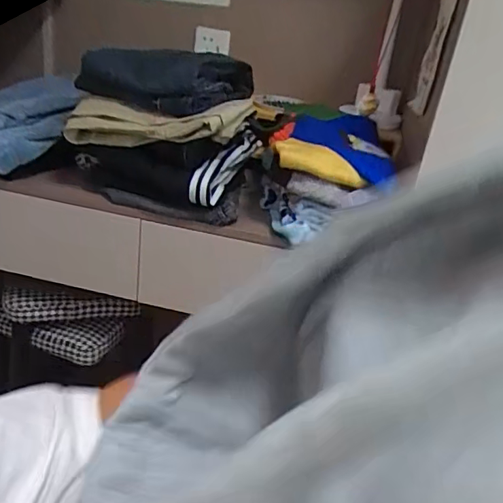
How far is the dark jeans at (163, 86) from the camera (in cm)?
94.8
